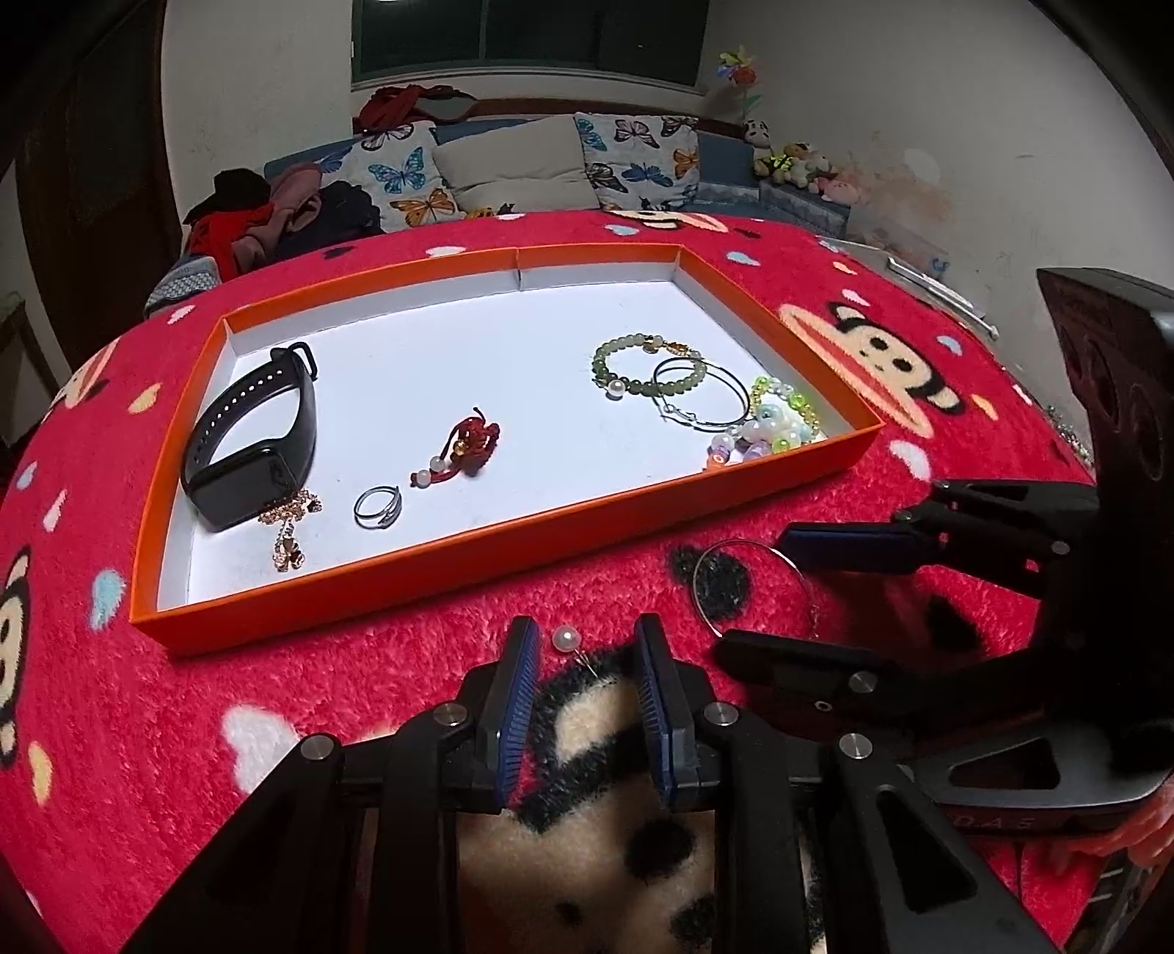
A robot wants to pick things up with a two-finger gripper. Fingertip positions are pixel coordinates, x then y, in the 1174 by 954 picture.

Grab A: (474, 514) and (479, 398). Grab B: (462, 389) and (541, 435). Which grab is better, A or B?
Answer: A

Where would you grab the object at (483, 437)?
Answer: [[446, 428], [467, 489]]

